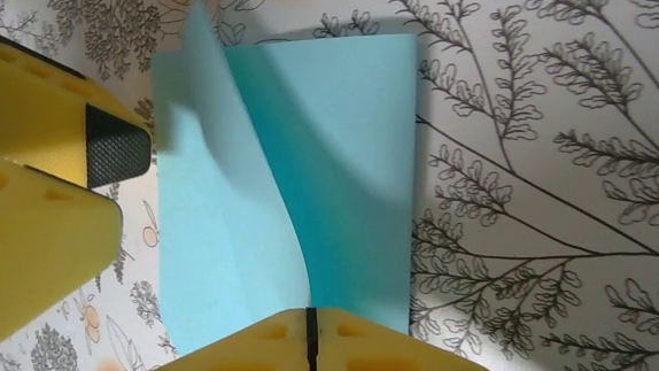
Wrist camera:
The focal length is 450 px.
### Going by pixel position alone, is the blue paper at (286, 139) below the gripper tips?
No.

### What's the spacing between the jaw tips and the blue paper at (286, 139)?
I estimate 0.049 m.

